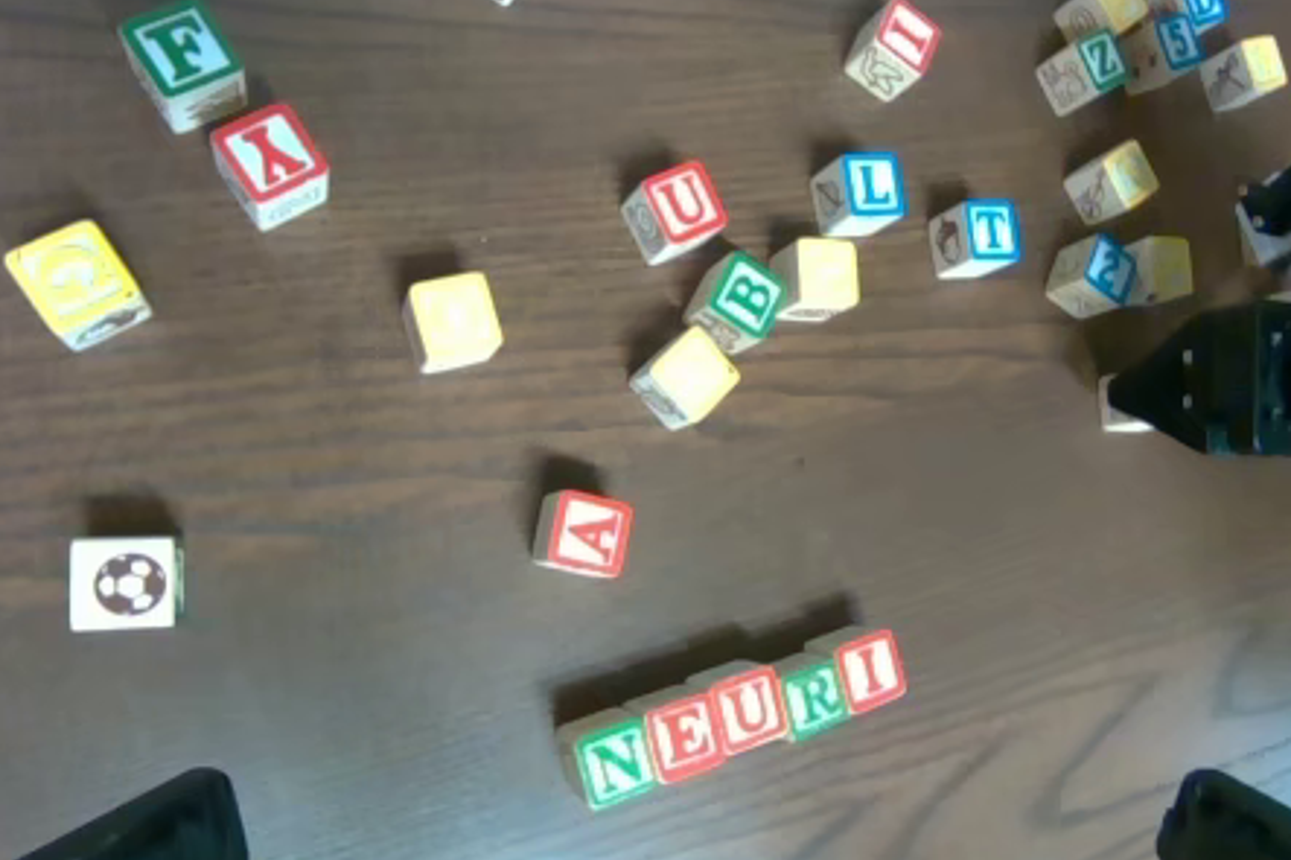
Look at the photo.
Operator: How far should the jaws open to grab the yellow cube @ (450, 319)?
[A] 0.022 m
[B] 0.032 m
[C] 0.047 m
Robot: B
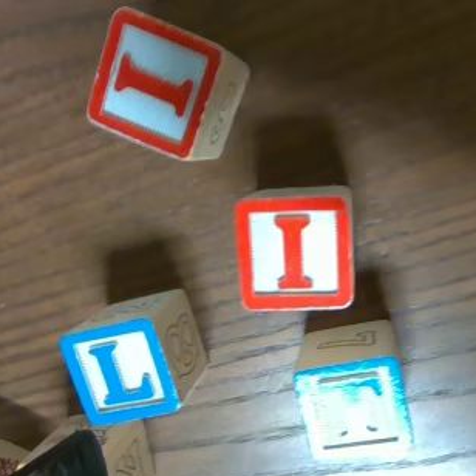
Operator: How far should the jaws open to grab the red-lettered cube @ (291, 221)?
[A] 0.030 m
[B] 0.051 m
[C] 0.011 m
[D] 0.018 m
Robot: A
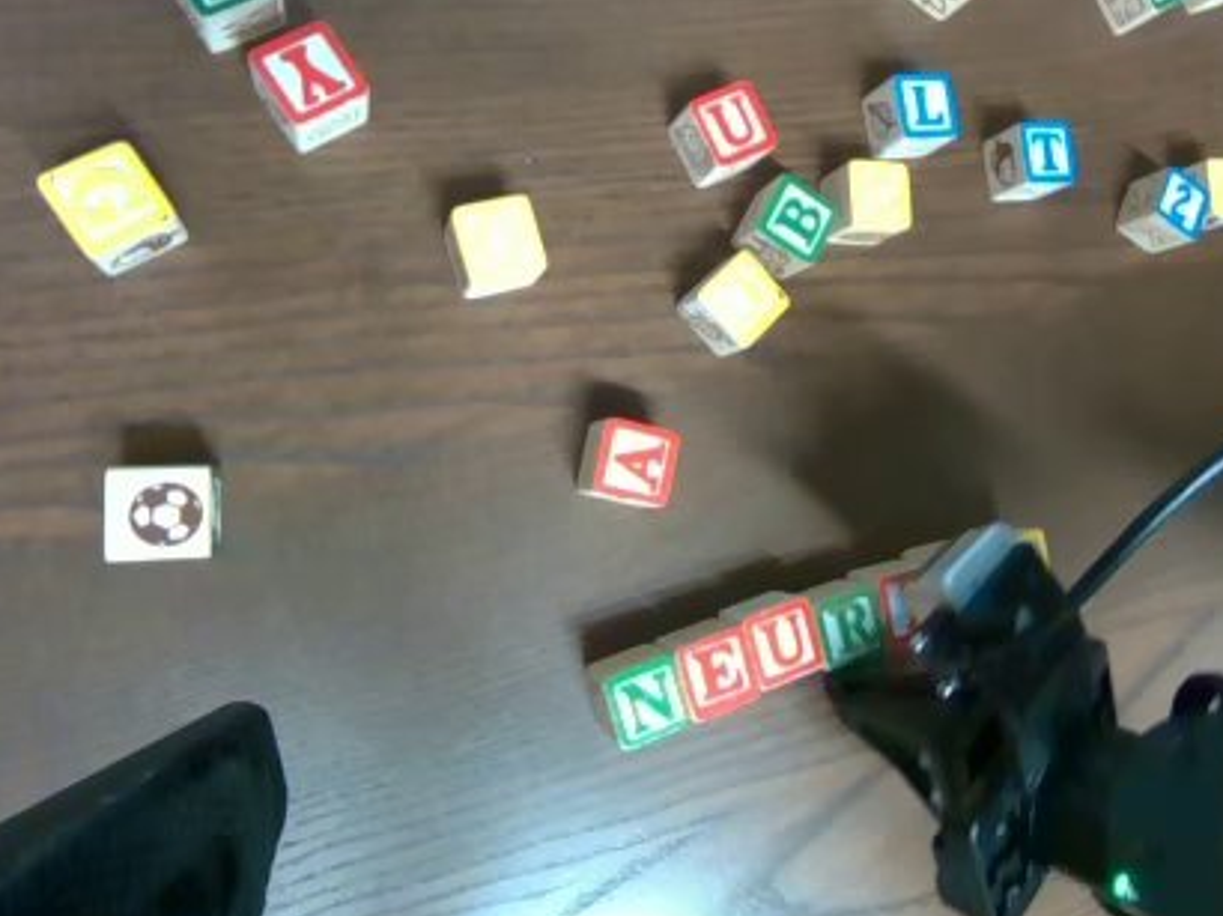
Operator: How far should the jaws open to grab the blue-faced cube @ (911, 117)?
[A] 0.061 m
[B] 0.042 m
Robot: B
